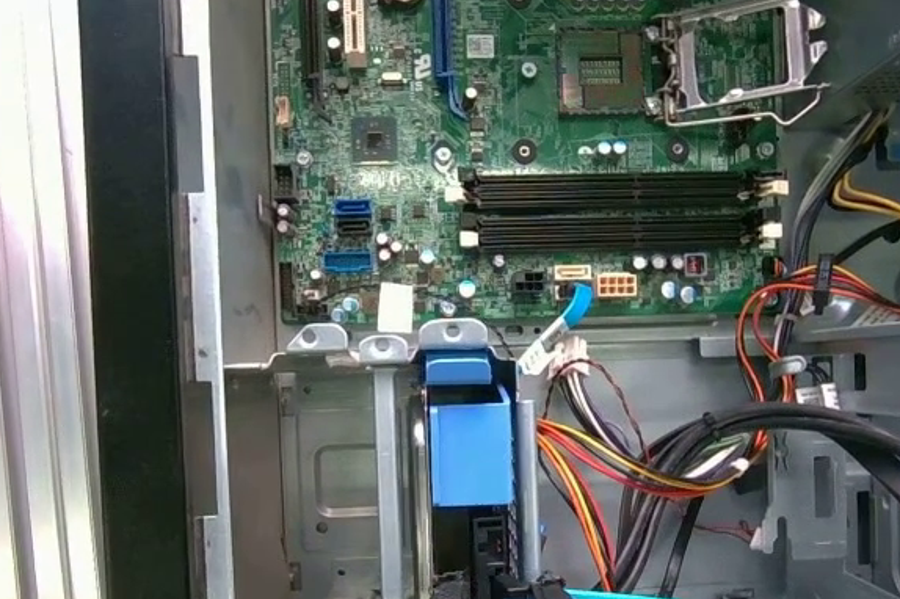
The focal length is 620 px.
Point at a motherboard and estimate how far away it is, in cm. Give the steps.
Location: (475, 151)
Edges: (273, 161), (776, 161)
Size in the image = 776 − 273 = 503 px
Real size ≈ 24.9 cm
Depth = focal length × real size ÷ size in the image = 620 × 24.9 ÷ 503 = 30.7 cm
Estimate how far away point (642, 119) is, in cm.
30.4
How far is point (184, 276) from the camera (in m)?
0.144
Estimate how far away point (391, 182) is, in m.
0.301
